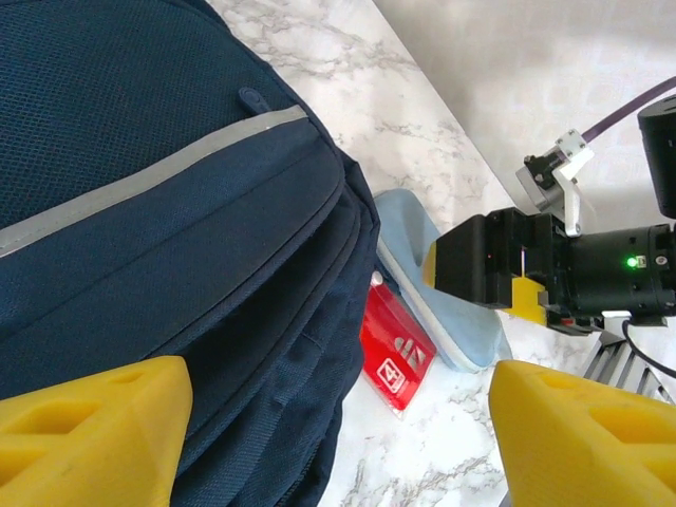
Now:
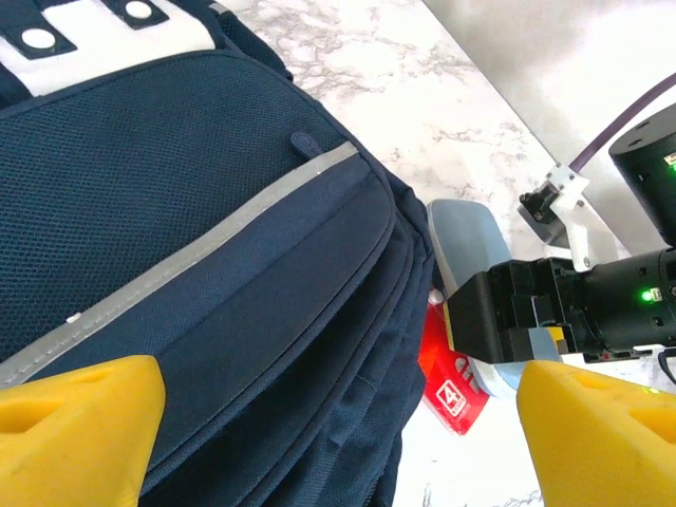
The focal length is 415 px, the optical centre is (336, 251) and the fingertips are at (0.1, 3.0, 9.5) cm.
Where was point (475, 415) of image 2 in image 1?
[412, 393]
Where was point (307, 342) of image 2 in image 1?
[254, 287]
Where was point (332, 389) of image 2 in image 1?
[280, 338]
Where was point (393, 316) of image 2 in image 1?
[340, 278]
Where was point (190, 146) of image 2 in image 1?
[125, 82]
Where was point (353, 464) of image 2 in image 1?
[296, 423]
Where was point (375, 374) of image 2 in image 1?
[321, 334]
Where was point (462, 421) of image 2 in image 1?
[400, 398]
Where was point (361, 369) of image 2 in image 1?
[307, 327]
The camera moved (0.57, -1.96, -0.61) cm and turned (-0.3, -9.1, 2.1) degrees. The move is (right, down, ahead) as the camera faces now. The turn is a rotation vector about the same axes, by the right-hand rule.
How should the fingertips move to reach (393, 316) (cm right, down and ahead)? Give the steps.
In image 1: (340, 278)
Lens distortion: small
Corrected for the turn = (340, 278) rotated by (0.3, 9.1, -2.1) degrees = (408, 275)
Disparity in y = 275 - 316 = -41 px
Pixels from centre = 275 - 251 = 24 px
Depth = (focal length * move down - pixels from centre * move ahead) / disparity = (415 * (-1.96) - 24 * (-0.61)) / (-41) = (-813.4 - (-14.64)) / (-41) = -798.76 / (-41) = 19.5 cm
Right of the camera = (x - centre x) * depth / focal length = (393 - 336) * 19.5 / 415 = 2.7 cm
Down from the camera = (y - centre y) * depth / focal length = (316 - 251) * 19.5 / 415 = 3.1 cm
Offset = (right, down, depth) - fingertips = (2.7, 3.1, 19.5) - (0.1, 3.0, 9.5) = (2.6, 0.1, 10.0) cm
Would the fingertips close on that exact spot? no
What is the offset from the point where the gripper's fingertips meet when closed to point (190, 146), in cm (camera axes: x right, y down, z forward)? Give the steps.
In image 1: (125, 82)
Lens distortion: small
Corrected for the turn = (125, 82) rotated by (0.3, 9.1, -2.1) degrees = (196, 97)
Disparity in y = 97 - 146 = -49 px
Pixels from centre = 97 - 251 = -154 px
Depth = (focal length * move down - pixels from centre * move ahead) / disparity = (415 * (-1.96) - (-154) * (-0.61)) / (-49) = (-813.4 - 93.94) / (-49) = -907.34 / (-49) = 18.5 cm
Right of the camera = (x - centre x) * depth / focal length = (190 - 336) * 18.5 / 415 = -6.5 cm
Down from the camera = (y - centre y) * depth / focal length = (146 - 251) * 18.5 / 415 = -4.7 cm
Offset = (right, down, depth) - fingertips = (-6.5, -4.7, 18.5) - (0.1, 3.0, 9.5) = (-6.6, -7.7, 9.0) cm
Would the fingertips close on that exact spot? no
